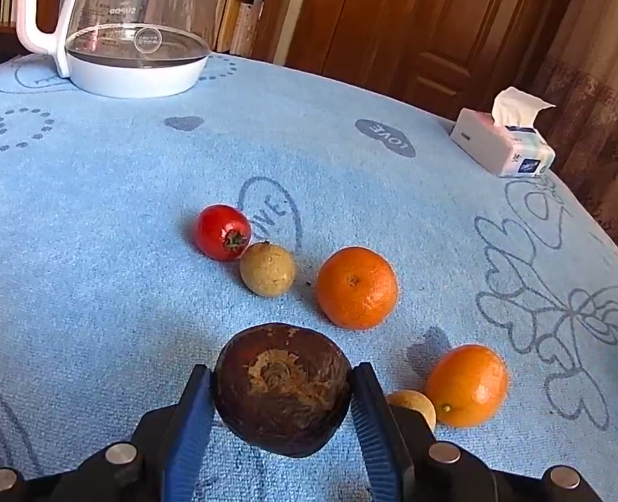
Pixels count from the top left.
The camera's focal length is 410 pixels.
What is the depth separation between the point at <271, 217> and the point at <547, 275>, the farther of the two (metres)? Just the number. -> 0.058
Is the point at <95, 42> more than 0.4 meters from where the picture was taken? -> no
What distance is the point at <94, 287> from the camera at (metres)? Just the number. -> 0.169
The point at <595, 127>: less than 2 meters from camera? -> yes
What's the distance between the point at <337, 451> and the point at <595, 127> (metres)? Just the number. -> 1.088
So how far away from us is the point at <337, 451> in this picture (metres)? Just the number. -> 0.149
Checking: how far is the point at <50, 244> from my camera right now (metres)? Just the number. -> 0.177
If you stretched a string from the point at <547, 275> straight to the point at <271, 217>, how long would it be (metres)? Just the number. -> 0.237
